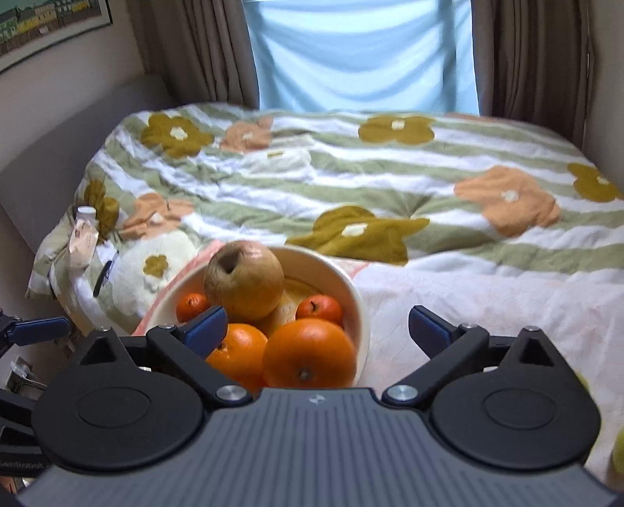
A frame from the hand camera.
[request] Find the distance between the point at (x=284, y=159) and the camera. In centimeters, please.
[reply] 90.1 centimeters.
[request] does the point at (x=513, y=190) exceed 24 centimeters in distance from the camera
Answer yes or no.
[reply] Yes.
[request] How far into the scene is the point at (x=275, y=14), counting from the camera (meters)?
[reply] 1.129 meters.
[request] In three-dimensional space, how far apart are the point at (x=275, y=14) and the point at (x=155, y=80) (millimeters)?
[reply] 735 millimeters.
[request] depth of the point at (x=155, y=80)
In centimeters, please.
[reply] 124.7 centimeters.
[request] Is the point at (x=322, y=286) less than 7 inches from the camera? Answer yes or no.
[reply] No.
